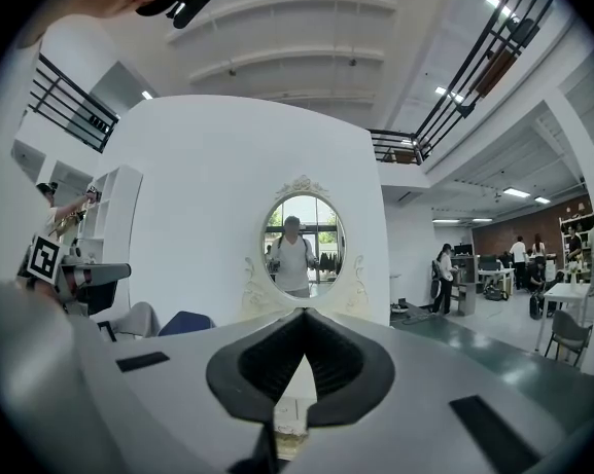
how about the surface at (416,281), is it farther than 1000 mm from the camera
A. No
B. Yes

B

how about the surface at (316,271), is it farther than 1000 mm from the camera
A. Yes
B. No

B

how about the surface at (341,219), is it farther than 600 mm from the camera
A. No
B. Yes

B

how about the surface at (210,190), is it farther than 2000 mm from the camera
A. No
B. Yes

A

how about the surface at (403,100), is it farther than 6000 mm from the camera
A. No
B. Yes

A

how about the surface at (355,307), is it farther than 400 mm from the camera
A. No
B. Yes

B

